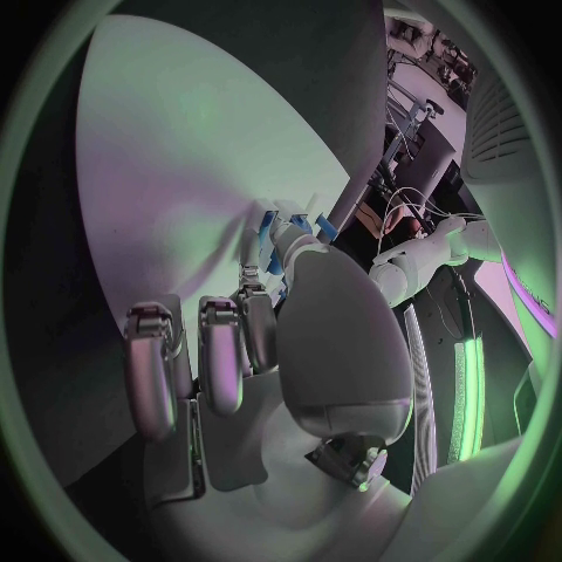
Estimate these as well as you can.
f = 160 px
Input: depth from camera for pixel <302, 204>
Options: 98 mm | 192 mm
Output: 192 mm
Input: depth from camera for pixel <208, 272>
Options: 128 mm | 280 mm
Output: 128 mm
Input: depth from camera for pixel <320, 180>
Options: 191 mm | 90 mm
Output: 191 mm
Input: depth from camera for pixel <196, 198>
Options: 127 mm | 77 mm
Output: 77 mm
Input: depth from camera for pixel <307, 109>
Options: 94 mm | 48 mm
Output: 94 mm
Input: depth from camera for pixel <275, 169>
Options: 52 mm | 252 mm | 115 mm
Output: 115 mm
